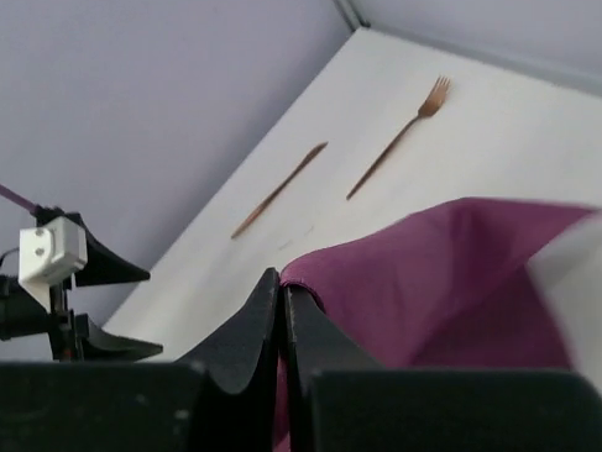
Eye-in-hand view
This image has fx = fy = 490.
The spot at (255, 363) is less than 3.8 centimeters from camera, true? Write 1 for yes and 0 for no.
0
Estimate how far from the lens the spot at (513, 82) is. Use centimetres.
63.0 centimeters
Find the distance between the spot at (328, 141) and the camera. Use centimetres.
75.3 centimeters
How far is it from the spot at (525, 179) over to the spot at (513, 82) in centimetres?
15.0 centimeters
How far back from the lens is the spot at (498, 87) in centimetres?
63.9 centimeters
